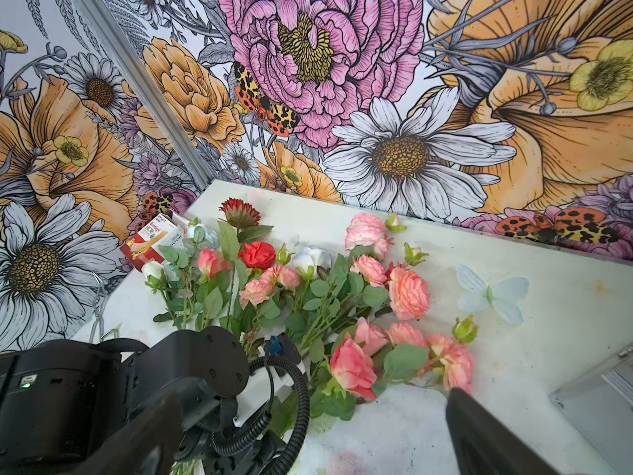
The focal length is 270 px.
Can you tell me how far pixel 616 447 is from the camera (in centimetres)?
26.8

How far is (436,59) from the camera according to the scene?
0.362m

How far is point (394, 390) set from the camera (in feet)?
1.259

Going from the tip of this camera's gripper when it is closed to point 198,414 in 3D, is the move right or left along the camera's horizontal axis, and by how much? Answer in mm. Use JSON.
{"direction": "left", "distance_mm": 87}

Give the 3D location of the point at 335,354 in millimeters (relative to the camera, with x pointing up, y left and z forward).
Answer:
(-149, -25, 357)

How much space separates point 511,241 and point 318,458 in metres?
0.459

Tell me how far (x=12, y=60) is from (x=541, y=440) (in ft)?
3.257

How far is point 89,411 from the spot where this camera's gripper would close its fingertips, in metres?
0.195

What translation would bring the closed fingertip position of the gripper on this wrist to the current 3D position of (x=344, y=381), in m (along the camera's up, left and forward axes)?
(-0.121, -0.037, 0.247)

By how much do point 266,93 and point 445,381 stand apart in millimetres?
545

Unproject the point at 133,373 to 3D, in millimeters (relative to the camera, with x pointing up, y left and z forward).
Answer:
(-96, 138, 195)

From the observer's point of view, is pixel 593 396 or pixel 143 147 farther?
pixel 143 147

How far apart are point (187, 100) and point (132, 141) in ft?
0.572

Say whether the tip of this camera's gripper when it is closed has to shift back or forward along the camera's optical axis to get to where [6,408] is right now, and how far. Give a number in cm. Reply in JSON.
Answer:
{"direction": "forward", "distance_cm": 6.3}

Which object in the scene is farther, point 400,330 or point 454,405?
point 400,330

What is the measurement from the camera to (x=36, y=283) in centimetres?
56.7

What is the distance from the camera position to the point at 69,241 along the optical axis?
1.980ft

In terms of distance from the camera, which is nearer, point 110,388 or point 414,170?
point 110,388

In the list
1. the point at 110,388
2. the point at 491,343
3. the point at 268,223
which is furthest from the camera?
the point at 268,223

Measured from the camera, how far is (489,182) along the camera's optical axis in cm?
44.7

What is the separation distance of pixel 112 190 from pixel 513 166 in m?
0.844

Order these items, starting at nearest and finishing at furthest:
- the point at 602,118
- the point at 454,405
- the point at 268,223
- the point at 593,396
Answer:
the point at 454,405, the point at 593,396, the point at 602,118, the point at 268,223

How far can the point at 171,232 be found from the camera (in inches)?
25.85

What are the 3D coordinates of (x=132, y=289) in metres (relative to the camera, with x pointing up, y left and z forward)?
(-0.119, 0.442, 0.627)

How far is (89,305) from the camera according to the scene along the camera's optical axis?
0.660 m

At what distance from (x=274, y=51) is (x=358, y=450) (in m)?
0.587

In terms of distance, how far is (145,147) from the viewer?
706 millimetres
